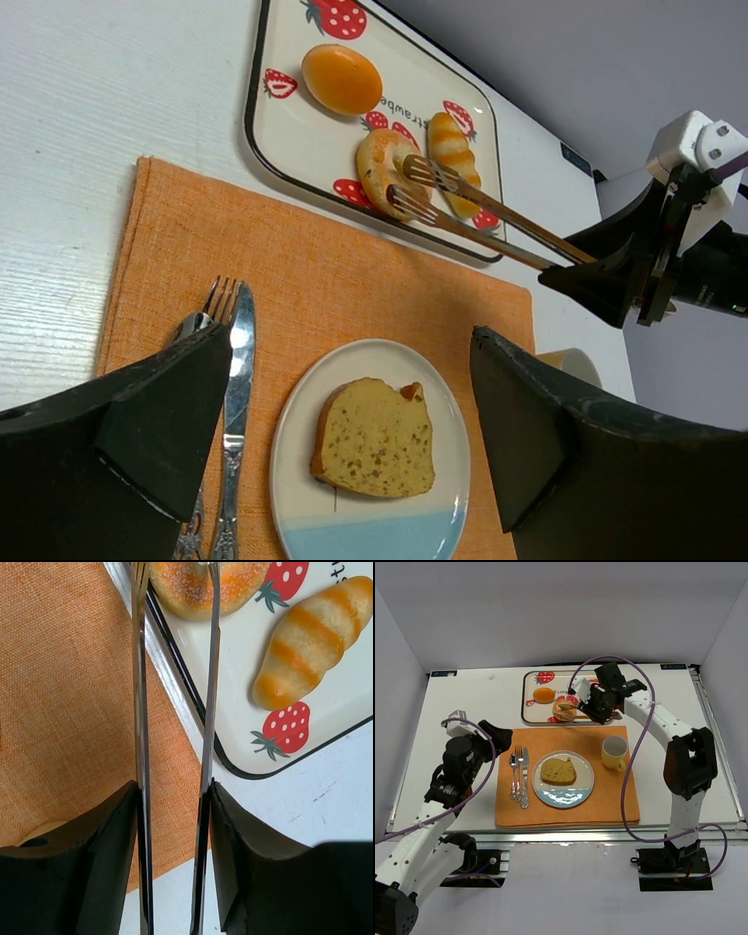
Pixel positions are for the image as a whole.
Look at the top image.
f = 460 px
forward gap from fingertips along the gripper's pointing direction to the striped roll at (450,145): 37.6 centimetres
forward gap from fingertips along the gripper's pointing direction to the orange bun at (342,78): 33.8 centimetres
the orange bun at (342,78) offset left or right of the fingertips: left: 1.9 centimetres
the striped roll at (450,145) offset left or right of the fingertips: right: 10.1 centimetres
